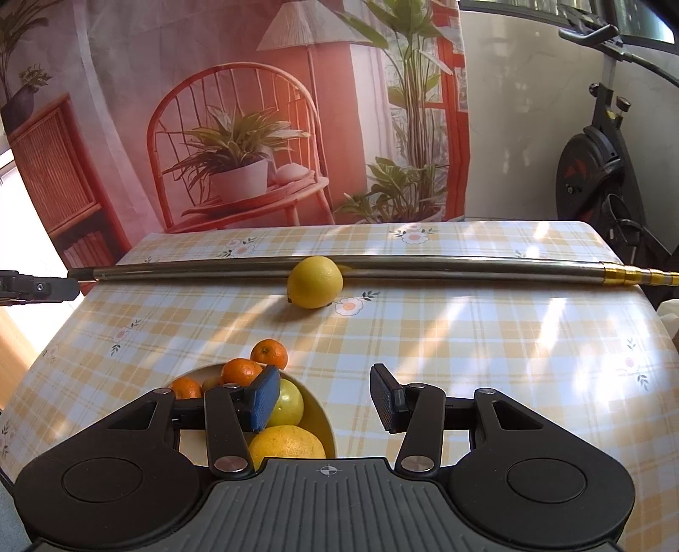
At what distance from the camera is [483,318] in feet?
0.980

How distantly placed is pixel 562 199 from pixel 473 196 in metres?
0.421

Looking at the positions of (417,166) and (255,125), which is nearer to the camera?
(255,125)

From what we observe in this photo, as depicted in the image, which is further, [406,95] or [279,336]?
[406,95]

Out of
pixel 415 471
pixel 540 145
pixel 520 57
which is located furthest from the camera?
pixel 540 145

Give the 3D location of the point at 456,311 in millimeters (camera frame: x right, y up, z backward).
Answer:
(138, -15, -314)

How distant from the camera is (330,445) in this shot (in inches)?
8.04

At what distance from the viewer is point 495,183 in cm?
120.7

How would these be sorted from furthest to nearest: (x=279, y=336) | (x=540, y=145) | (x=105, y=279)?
(x=540, y=145) → (x=105, y=279) → (x=279, y=336)

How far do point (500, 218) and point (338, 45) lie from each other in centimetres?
110.2

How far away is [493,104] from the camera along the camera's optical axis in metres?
0.984

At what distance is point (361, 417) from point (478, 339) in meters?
0.136

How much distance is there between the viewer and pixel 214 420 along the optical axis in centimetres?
7.5

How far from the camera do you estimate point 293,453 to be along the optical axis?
0.584ft

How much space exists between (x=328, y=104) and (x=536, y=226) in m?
0.533

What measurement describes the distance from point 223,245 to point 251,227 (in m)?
0.263

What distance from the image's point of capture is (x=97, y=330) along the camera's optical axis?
396 millimetres

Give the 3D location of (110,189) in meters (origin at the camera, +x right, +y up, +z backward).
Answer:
(-0.490, 0.245, -0.571)

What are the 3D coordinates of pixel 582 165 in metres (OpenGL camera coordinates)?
(0.929, 0.473, -0.784)

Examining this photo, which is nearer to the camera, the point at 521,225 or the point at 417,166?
the point at 521,225

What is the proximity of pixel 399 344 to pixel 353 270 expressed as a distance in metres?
0.111

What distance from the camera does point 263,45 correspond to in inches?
20.26

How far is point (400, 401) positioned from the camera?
0.098 m
